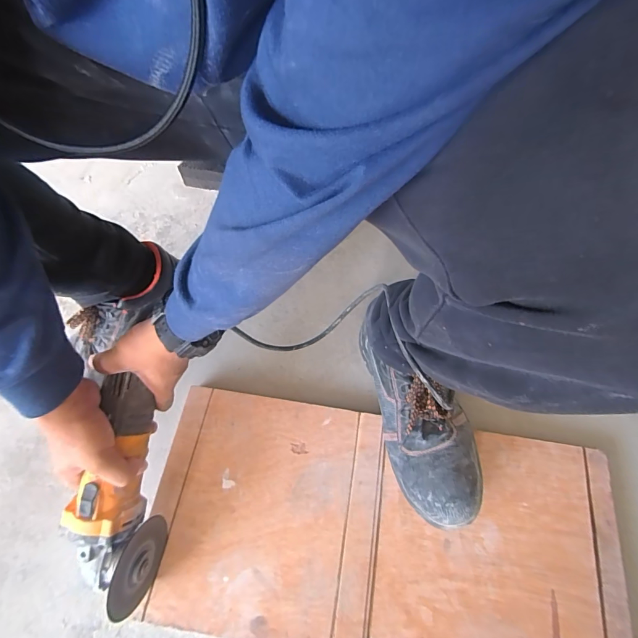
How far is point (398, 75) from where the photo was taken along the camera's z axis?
0.416 ft

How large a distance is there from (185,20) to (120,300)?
0.38 m

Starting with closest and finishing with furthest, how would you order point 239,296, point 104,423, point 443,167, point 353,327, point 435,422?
1. point 443,167
2. point 239,296
3. point 104,423
4. point 435,422
5. point 353,327

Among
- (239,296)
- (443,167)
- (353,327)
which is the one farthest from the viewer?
(353,327)

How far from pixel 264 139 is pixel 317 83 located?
42 millimetres

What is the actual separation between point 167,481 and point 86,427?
159mm

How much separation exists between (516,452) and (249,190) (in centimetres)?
47.1

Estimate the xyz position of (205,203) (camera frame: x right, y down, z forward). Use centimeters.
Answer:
(-21.4, -22.0, 69.8)

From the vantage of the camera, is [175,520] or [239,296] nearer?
[239,296]

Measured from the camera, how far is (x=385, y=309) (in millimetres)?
420

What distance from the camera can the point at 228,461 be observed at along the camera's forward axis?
489 mm

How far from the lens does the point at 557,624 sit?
0.40m

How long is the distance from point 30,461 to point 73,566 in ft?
0.51

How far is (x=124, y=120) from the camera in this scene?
30.7 centimetres

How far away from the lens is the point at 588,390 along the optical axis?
0.540 ft

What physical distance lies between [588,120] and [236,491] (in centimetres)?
49.5

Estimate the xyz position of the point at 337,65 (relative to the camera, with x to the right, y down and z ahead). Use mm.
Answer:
(7, -93, 134)

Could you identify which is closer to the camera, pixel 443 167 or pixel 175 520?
pixel 443 167

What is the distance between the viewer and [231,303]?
26.4 centimetres

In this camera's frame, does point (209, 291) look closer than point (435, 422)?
Yes

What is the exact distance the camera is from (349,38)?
12.5cm

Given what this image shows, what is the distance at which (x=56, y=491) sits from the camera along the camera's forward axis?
50.2 centimetres

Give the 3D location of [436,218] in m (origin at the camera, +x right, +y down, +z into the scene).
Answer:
(0.055, -0.047, 0.167)
